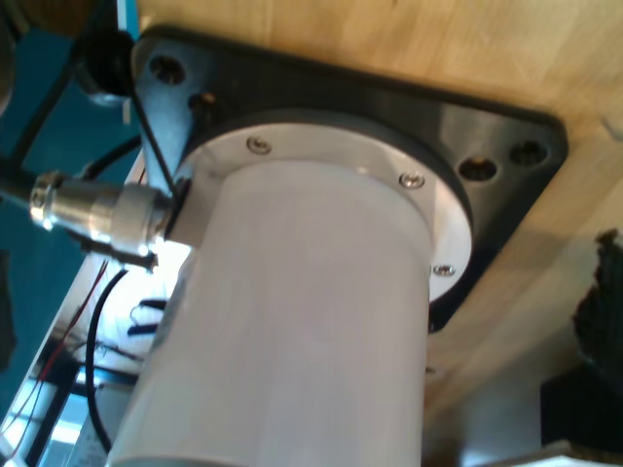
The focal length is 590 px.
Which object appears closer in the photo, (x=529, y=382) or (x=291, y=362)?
(x=291, y=362)

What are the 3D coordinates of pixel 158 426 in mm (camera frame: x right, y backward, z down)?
(-38, -152, 48)

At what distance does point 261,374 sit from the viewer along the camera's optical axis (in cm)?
15.3

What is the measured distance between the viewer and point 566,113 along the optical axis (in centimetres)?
19.3

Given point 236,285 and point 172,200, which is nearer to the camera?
point 236,285

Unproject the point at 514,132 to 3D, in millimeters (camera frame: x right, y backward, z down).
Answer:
(68, -197, -35)

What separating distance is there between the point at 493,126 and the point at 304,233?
73mm

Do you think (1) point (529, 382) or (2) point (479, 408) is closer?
(1) point (529, 382)

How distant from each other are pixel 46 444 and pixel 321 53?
2.638 m

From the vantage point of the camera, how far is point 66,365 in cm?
262.7

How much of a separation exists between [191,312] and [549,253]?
15.5cm

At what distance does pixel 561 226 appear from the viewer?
0.234m

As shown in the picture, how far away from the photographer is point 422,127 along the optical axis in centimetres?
20.2

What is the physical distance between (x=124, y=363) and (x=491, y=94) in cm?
251.7

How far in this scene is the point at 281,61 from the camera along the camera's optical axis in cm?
19.3

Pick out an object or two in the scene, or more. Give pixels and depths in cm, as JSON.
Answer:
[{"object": "black mounting plate", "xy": [487, 136], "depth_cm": 20.0}]

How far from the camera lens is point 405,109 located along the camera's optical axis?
0.197 meters

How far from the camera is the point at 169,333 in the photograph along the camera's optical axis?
17.3cm
